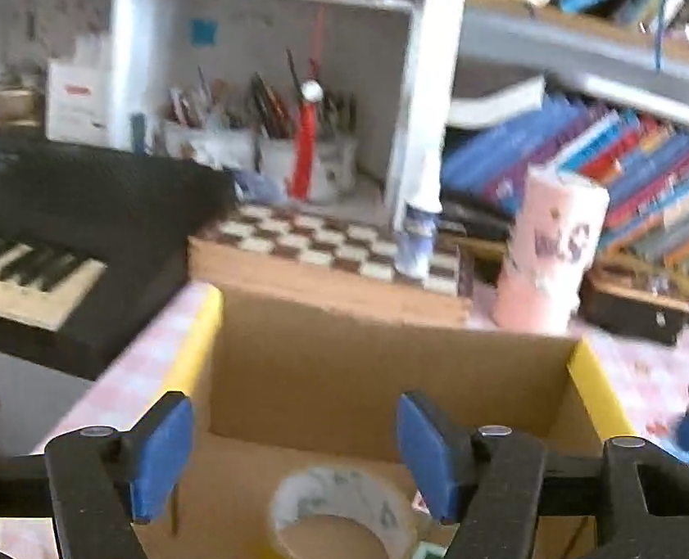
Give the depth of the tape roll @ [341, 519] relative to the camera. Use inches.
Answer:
13.6 inches
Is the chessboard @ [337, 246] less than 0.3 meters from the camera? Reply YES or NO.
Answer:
NO
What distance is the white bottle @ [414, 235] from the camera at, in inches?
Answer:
22.1 inches
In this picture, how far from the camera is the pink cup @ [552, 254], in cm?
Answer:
55.3 centimeters
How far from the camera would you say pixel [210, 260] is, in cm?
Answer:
58.8 centimeters
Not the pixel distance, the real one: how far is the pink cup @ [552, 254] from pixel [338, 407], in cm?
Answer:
28.3 centimeters
